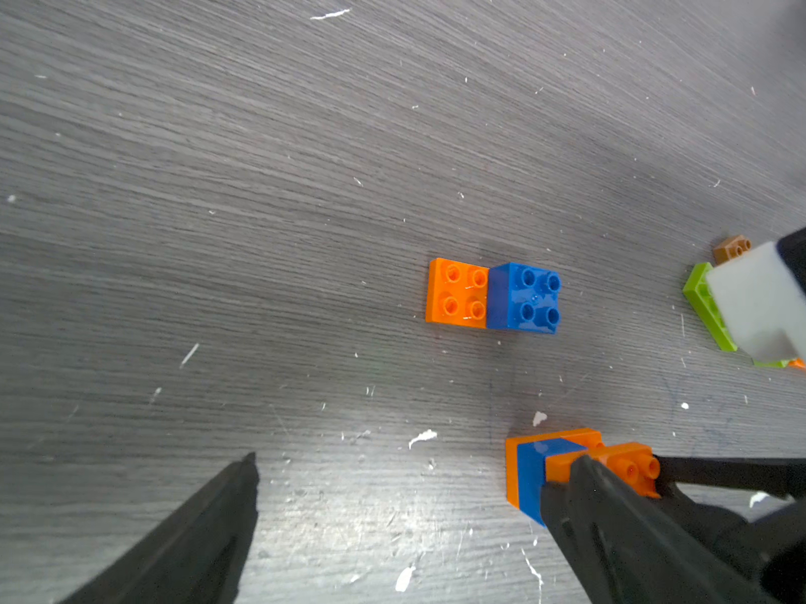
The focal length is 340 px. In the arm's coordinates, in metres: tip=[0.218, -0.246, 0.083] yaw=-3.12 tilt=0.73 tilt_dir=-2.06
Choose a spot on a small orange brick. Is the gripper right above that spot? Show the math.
Small orange brick: at (457, 282)
Spot straight below the gripper: (343, 429)
Offset right in the picture ≈ 0.057 m
Offset up in the picture ≈ 0.069 m
Picture right, in the arm's axes = (cos(yaw), sin(yaw)) = (cos(-3.12), sin(-3.12)) = (-1.000, -0.022)
Picture up, in the arm's axes = (-sin(yaw), cos(yaw)) = (0.022, -1.000)
Move = offset right × picture right + offset up × picture up = 0.057 × (-1.000, -0.022) + 0.069 × (0.022, -1.000) = (-0.055, -0.070) m
Goal = tip + move = (0.218, -0.246) + (-0.055, -0.070) = (0.163, -0.316) m
Distance to move = √((-0.055)² + (-0.070)²) = 0.089 m
Lined up (within 0.02 m)? 0.089 ≥ 0.02, so no
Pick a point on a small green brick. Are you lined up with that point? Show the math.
Small green brick: at (696, 290)
Spot straight below the gripper: (343, 429)
Offset right in the picture ≈ 0.268 m
Offset up in the picture ≈ 0.075 m
Picture right, in the arm's axes = (cos(yaw), sin(yaw)) = (cos(-3.12), sin(-3.12)) = (-1.000, -0.022)
Picture up, in the arm's axes = (-sin(yaw), cos(yaw)) = (0.022, -1.000)
Move = offset right × picture right + offset up × picture up = 0.268 × (-1.000, -0.022) + 0.075 × (0.022, -1.000) = (-0.266, -0.081) m
Goal = tip + move = (0.218, -0.246) + (-0.266, -0.081) = (-0.048, -0.327) m
Distance to move = √((-0.266)² + (-0.081)²) = 0.278 m
Lined up (within 0.02 m)? 0.278 ≥ 0.02, so no
